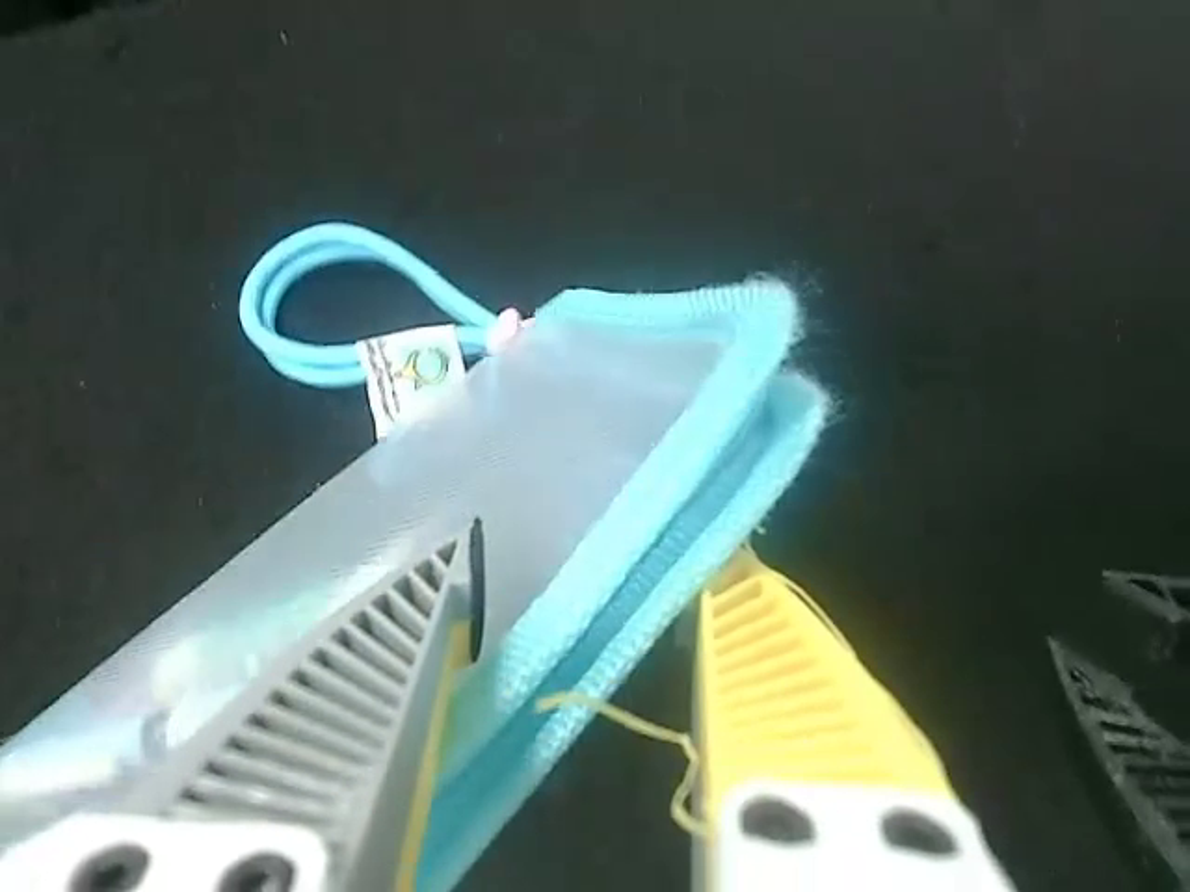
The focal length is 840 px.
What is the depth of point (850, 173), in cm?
31.8
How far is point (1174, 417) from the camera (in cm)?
27.3
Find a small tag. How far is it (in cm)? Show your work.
Pixel: (413, 372)
Opposite edges: (366, 390), (463, 369)
Size in pixels = √((463 − 366)² + (390 − 369)²) = 99 px
Real size ≈ 3.2 cm
Depth = focal length × real size / size in pixels = 840 × 3.2 / 99 = 27.2 cm
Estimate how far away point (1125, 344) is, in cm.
28.5
